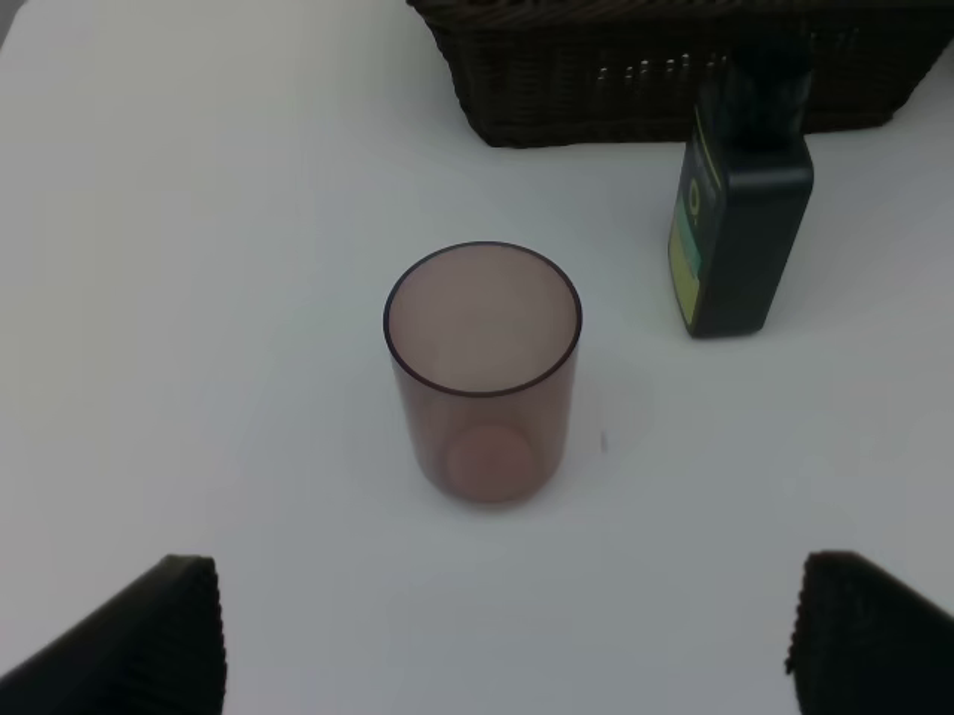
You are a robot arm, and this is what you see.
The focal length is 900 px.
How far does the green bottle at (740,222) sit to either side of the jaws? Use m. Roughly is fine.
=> 0.10 meters to the right, more or less.
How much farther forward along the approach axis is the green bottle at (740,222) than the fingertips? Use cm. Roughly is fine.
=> Still 24 centimeters.
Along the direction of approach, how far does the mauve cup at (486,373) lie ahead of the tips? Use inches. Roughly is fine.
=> About 10 inches.
